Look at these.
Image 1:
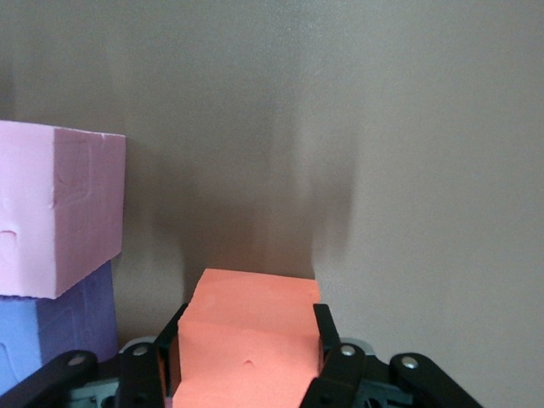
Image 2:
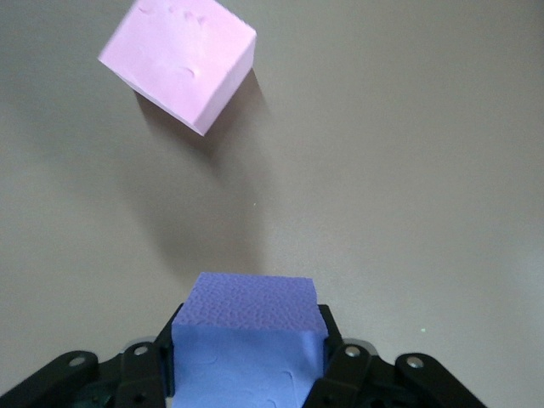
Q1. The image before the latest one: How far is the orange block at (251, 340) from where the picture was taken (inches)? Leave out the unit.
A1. 5.1

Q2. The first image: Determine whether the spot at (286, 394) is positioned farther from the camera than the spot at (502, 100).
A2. no

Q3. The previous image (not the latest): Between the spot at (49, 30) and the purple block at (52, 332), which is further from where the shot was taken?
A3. spot at (49, 30)

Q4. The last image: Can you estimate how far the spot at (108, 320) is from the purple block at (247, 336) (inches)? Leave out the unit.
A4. 6.8

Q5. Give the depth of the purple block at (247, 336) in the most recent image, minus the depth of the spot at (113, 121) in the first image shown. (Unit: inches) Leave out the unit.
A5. -1.7

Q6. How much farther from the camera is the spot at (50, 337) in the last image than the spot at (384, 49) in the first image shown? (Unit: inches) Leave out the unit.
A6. 3.2

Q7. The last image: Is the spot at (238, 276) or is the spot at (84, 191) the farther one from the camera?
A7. spot at (84, 191)

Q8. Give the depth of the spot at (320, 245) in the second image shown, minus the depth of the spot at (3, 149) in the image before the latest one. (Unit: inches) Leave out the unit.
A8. 5.9

